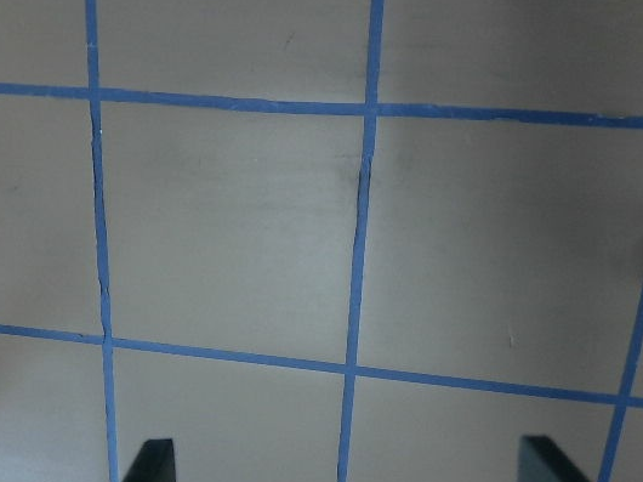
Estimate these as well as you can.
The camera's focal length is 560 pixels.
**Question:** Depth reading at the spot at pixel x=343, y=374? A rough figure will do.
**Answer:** Somewhere near 53 cm.

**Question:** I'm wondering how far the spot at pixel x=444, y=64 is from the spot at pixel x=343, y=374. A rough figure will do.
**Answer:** Approximately 29 cm.

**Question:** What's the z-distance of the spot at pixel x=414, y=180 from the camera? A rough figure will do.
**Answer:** Approximately 47 cm.

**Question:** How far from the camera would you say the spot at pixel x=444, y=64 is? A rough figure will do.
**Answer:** It's 45 cm away.

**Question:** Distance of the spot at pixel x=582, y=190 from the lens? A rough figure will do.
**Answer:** Depth: 46 cm.

